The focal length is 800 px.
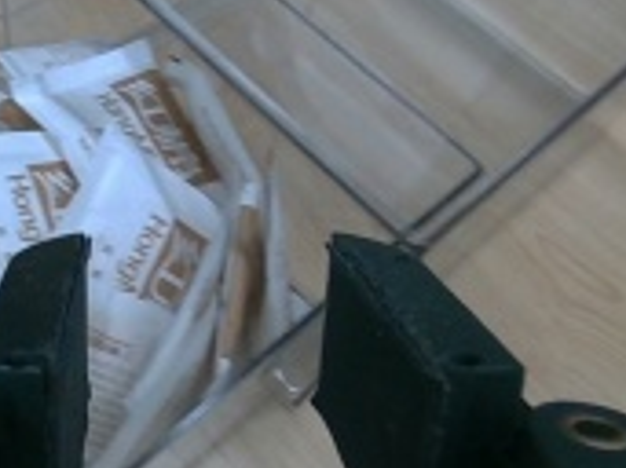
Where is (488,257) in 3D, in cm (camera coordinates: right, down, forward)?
(6.2, 0.9, 31.1)

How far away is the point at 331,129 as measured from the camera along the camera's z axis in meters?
0.20

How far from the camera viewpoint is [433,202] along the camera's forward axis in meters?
0.19

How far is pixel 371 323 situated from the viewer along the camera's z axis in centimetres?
9.1

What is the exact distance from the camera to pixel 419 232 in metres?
0.18

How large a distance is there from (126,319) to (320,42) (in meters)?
0.09

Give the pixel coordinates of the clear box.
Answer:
(393, 85)

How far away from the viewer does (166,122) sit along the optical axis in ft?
0.79

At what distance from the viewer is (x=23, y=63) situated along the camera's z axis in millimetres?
238

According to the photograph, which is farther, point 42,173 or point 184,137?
point 184,137

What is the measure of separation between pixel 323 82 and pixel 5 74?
0.10 meters

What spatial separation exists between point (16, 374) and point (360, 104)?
0.462 feet

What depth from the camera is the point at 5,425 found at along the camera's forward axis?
0.07 meters

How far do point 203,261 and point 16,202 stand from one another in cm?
5.3

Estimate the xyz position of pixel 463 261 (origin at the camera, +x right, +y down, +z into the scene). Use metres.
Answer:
(0.052, 0.010, 0.308)

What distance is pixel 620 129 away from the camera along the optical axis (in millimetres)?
358

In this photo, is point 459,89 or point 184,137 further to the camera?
point 459,89

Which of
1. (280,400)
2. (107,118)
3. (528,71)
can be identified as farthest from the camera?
(528,71)
